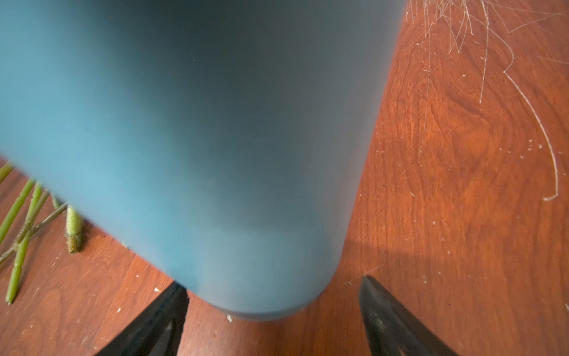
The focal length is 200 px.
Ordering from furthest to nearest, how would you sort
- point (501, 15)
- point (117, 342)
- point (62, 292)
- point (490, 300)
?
point (501, 15) > point (62, 292) > point (490, 300) > point (117, 342)

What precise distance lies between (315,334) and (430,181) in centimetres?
12.4

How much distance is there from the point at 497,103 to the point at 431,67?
6.0 centimetres

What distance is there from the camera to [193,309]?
132 millimetres

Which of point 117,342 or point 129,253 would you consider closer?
point 117,342

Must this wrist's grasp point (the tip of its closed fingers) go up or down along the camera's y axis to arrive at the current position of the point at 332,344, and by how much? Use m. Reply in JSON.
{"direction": "down", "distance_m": 0.040}

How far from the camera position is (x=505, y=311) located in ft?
0.352

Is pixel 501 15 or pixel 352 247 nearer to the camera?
pixel 352 247

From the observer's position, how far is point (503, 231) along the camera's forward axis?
0.405 ft

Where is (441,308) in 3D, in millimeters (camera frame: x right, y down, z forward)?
(95, 71, 112)

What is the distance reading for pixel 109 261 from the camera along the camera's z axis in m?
0.156

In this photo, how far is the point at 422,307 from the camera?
0.113 meters

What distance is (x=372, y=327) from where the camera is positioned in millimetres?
84

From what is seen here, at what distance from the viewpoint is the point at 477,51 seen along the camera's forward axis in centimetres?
19.1

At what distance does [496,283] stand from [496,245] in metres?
0.021

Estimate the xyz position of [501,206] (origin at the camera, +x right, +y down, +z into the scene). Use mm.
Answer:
(149, 20, 130)

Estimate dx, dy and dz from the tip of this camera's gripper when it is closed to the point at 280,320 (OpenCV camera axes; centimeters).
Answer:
(0.6, 3.3, 2.7)

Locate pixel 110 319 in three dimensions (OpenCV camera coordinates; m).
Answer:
(-0.112, 0.094, 0.137)

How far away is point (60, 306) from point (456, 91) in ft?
1.171

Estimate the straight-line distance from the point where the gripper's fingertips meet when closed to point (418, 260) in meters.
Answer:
0.096

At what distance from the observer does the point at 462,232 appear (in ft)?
0.416

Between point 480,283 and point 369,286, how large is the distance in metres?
0.084

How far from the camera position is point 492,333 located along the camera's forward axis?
10.4 cm

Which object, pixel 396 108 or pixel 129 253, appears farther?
pixel 396 108

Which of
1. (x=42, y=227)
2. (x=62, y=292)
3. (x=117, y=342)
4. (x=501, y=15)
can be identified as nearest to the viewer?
(x=117, y=342)

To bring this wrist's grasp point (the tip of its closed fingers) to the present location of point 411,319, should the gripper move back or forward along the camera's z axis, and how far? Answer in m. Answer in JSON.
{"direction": "back", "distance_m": 0.029}

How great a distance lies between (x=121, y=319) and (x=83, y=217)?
0.317 feet
